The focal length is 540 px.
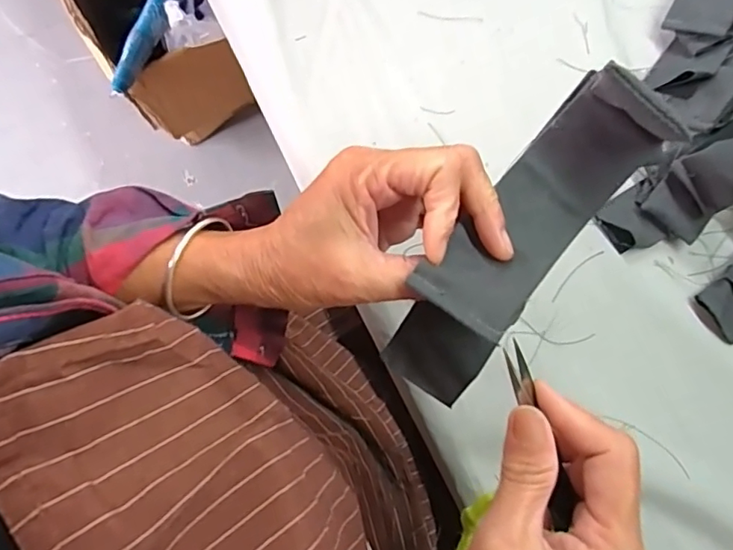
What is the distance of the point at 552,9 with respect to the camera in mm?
427

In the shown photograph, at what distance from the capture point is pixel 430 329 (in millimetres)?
266

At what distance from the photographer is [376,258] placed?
0.24 metres

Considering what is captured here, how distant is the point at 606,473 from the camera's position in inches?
7.87

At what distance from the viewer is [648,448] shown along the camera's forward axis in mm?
361

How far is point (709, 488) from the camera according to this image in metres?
0.35

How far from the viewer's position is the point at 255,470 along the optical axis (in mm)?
212

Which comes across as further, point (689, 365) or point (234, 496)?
point (689, 365)

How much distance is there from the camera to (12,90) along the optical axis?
1.36 metres

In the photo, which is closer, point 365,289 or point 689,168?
point 365,289

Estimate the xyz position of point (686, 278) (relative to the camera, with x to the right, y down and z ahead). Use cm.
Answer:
(23.3, 0.2, 37.9)

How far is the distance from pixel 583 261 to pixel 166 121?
948 mm

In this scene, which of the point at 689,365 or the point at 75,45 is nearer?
the point at 689,365

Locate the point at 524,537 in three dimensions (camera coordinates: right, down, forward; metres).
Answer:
(0.059, 0.097, 0.197)

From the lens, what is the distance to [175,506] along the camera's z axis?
18.4cm

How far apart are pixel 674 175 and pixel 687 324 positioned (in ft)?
0.35

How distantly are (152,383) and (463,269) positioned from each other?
0.435ft

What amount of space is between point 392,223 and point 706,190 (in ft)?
0.79

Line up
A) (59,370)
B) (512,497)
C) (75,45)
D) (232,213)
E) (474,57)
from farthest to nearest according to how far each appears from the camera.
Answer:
(75,45) > (474,57) > (232,213) > (512,497) > (59,370)

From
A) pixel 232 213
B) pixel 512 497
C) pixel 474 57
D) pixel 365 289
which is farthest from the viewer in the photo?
pixel 474 57

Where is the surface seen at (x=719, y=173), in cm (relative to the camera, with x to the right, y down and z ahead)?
(23.2, -6.7, 34.0)
